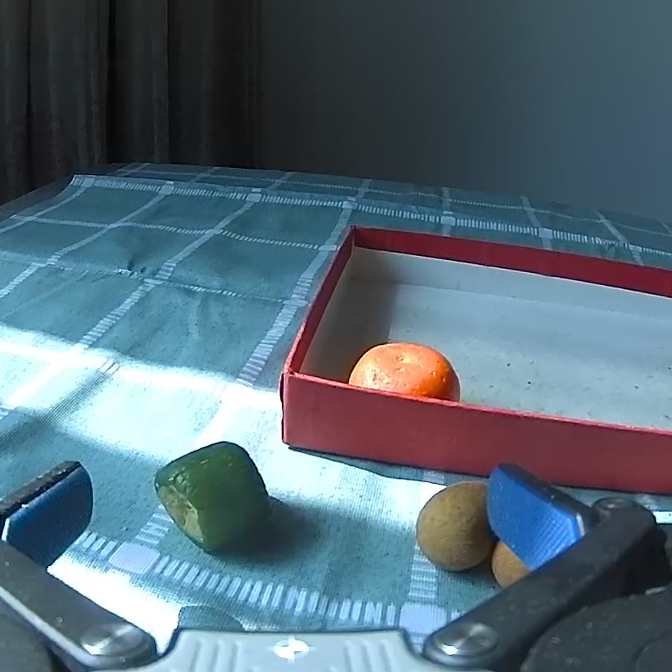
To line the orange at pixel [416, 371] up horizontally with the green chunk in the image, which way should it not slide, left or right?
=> right
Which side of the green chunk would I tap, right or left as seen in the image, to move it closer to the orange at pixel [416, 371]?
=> left
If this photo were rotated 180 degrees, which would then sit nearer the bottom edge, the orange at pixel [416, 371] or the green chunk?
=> the orange
